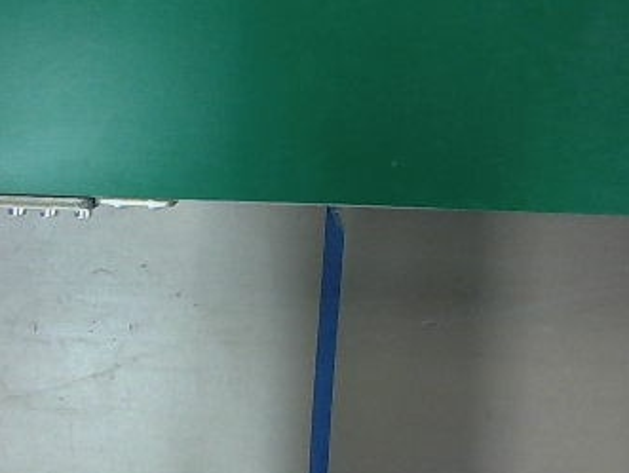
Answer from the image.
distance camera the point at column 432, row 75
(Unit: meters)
0.370 m
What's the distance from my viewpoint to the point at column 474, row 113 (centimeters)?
37.3 cm
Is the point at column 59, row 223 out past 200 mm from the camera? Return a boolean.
true
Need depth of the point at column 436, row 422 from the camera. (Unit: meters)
0.469 m
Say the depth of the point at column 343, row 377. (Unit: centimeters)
46.2 cm
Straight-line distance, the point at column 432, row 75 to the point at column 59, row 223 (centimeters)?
20.2 cm
